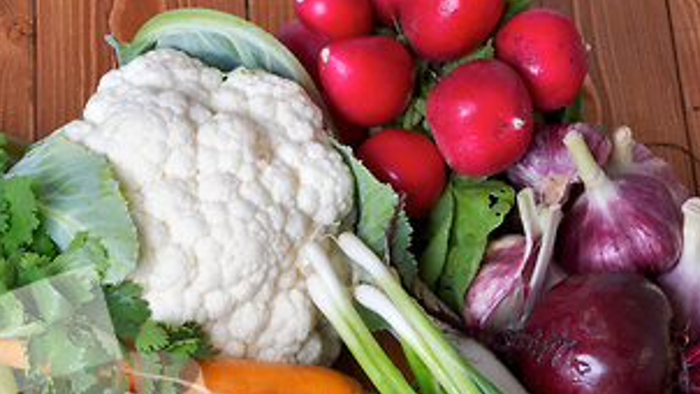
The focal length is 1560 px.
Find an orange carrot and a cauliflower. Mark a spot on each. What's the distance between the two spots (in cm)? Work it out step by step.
Orange carrot: at (219, 371), depth ≈ 61.2 cm
Cauliflower: at (223, 198), depth ≈ 60.6 cm
Gap across the image ≈ 6.7 cm
Depth gap = 61.2 − 60.6 = 0.6 cm
Total distance = √(gap across the image² + depth gap²) = √(6.7² + 0.6²) = 6.7 cm
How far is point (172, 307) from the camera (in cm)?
60.2
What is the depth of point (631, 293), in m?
0.598
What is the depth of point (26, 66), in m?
0.710
